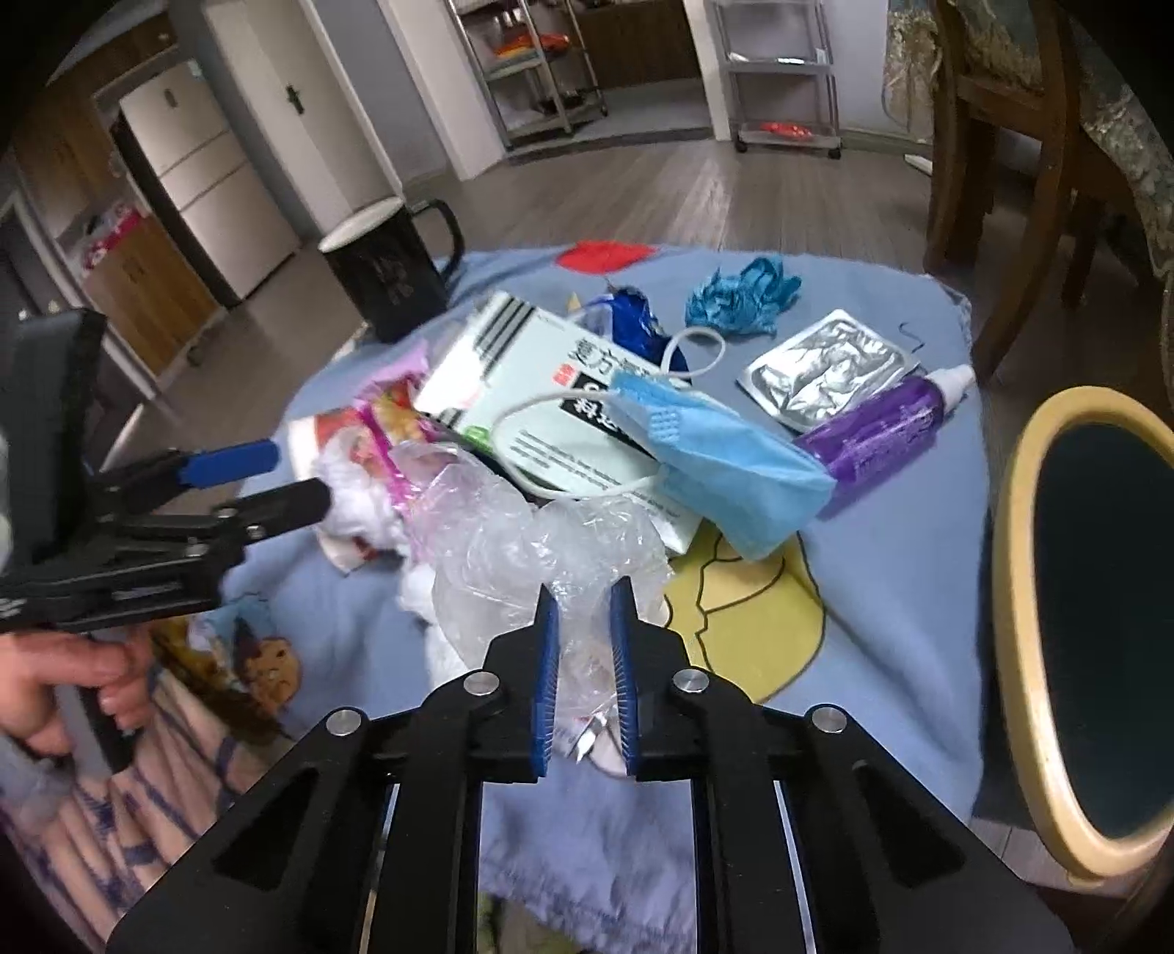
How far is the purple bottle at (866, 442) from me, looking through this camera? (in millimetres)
Around 164 millimetres.
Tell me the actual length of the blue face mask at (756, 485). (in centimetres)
Around 8.7 centimetres long.
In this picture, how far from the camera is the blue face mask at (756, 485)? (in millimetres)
The blue face mask at (756, 485) sits about 146 millimetres away.
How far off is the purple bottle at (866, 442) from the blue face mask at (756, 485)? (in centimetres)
That's roughly 6.5 centimetres.
